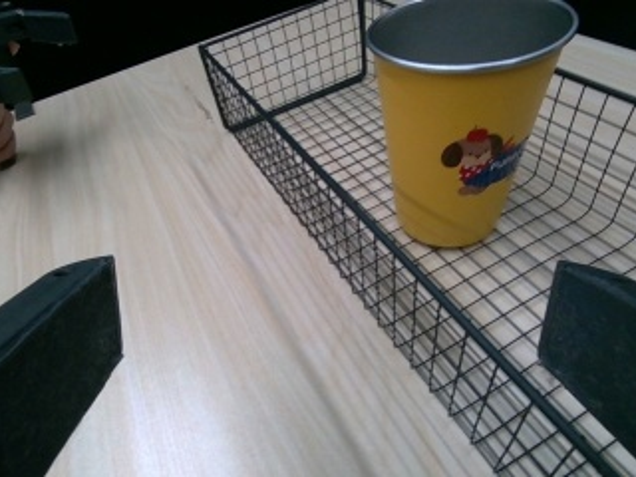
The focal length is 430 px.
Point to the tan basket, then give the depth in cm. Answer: I can't find the tan basket in this picture.
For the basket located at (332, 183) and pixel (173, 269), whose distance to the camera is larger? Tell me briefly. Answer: Pixel (173, 269), I'd say.
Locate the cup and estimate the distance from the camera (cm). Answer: (462, 140), 19.2 centimetres
